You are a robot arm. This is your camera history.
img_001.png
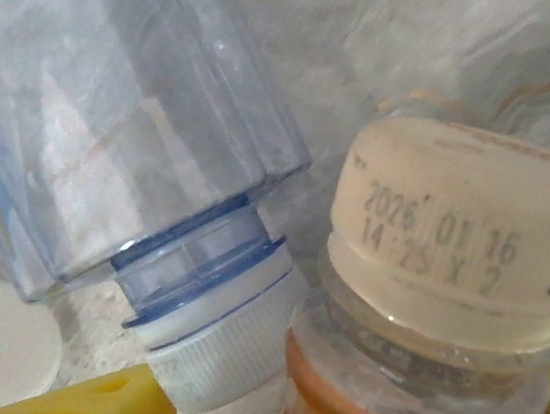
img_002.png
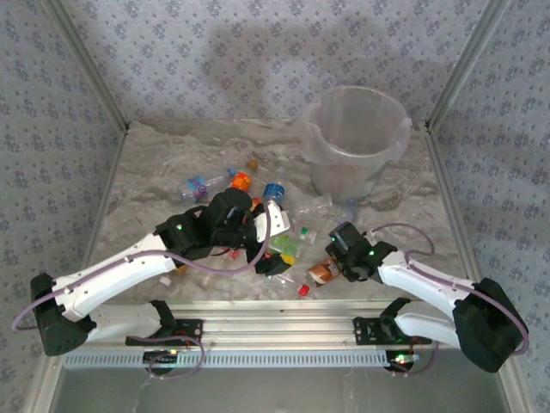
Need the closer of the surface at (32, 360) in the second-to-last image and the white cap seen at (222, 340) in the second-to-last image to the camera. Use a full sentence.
For the surface at (32, 360) in the second-to-last image versus the white cap seen at (222, 340) in the second-to-last image, closer to the camera is the white cap seen at (222, 340) in the second-to-last image.
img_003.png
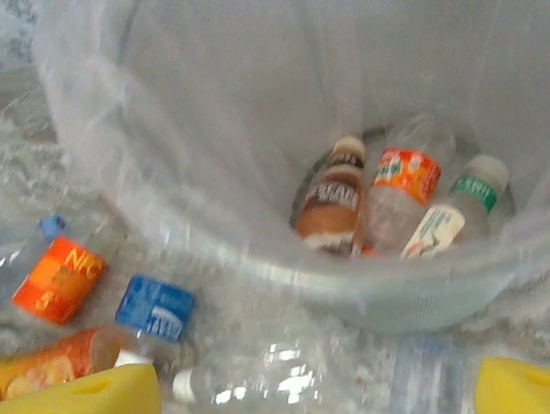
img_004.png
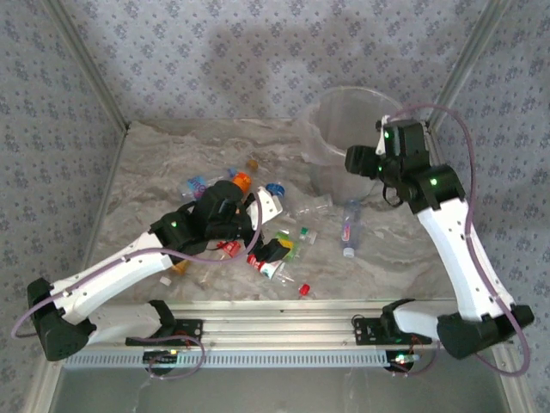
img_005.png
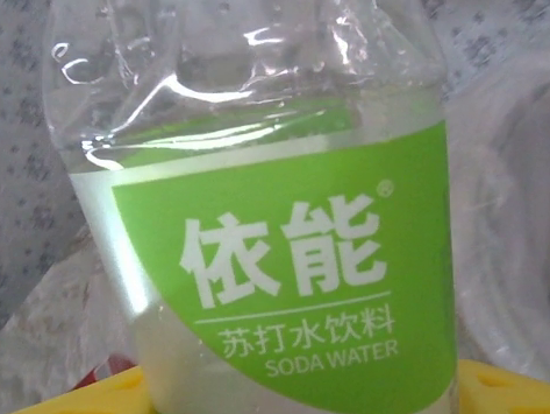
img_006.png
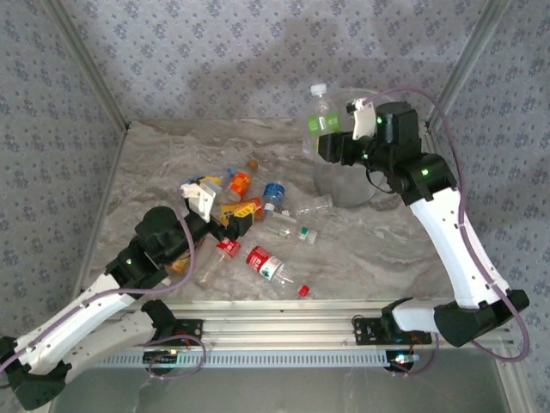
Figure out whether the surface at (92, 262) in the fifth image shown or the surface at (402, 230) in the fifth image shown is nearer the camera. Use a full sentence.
Weighing the surface at (402, 230) in the fifth image shown against the surface at (92, 262) in the fifth image shown for camera distance, the nearer is the surface at (402, 230) in the fifth image shown.
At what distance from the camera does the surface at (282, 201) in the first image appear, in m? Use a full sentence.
In camera coordinates, the surface at (282, 201) in the first image has a depth of 0.107 metres.
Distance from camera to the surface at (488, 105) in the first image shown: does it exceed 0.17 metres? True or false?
false
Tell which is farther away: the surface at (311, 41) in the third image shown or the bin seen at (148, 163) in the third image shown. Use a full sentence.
Of the surface at (311, 41) in the third image shown and the bin seen at (148, 163) in the third image shown, the more distant from the viewpoint is the surface at (311, 41) in the third image shown.
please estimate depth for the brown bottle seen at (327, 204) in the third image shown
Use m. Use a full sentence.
The brown bottle seen at (327, 204) in the third image shown sits 0.382 metres from the camera.
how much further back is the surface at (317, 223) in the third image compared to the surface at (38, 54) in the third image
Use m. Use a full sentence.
Along the optical axis, the surface at (317, 223) in the third image lies beyond the surface at (38, 54) in the third image by 0.155 metres.
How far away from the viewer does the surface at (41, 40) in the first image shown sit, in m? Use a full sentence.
Looking through the camera, the surface at (41, 40) in the first image shown is about 0.131 metres away.
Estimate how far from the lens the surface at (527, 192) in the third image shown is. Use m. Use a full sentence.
The surface at (527, 192) in the third image shown has a depth from the camera of 0.369 metres.
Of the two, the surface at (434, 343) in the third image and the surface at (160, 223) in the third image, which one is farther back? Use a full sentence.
Comparing how far the surface at (434, 343) in the third image and the surface at (160, 223) in the third image are from the camera, the farther is the surface at (434, 343) in the third image.
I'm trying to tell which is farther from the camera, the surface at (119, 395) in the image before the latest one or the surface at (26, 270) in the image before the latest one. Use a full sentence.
Of the surface at (119, 395) in the image before the latest one and the surface at (26, 270) in the image before the latest one, the more remote from the camera is the surface at (26, 270) in the image before the latest one.
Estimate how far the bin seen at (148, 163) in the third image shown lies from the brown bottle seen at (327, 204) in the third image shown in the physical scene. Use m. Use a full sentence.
The real-world distance between the brown bottle seen at (327, 204) in the third image shown and the bin seen at (148, 163) in the third image shown is approximately 0.215 metres.
